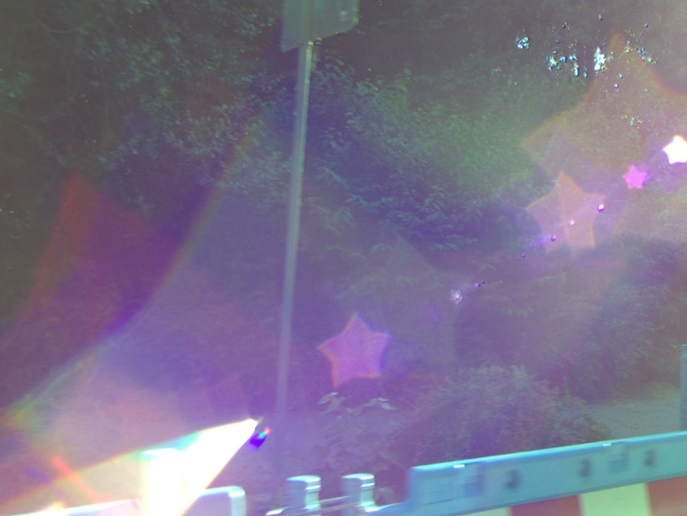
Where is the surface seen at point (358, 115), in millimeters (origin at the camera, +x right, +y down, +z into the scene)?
(207, -1606, 8912)

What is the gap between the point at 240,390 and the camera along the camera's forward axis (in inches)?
305

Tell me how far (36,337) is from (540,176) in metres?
5.76

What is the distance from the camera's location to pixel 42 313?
751cm

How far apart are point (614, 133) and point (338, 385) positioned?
17.1 feet

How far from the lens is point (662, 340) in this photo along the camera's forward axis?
835cm

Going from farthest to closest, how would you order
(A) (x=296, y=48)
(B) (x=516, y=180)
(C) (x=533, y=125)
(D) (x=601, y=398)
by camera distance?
1. (C) (x=533, y=125)
2. (B) (x=516, y=180)
3. (D) (x=601, y=398)
4. (A) (x=296, y=48)

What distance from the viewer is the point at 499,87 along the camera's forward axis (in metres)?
9.46

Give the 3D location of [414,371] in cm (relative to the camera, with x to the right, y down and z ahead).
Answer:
(76, 117, 802)

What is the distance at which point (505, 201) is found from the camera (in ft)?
26.4

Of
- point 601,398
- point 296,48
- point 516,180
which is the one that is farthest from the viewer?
point 516,180

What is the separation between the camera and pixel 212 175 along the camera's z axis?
764 cm

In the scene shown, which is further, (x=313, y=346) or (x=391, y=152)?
(x=391, y=152)

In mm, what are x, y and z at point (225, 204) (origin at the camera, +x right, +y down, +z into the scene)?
(-1200, -548, 8398)

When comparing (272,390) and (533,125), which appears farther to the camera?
(533,125)

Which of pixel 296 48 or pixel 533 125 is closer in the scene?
pixel 296 48

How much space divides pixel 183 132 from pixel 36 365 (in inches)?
103

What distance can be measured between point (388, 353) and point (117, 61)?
3.69 meters

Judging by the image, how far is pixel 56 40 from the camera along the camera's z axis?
7815mm

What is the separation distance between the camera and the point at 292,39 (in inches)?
156

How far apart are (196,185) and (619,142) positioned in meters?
5.29

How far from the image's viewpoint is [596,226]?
8.85 meters

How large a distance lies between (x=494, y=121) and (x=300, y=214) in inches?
106
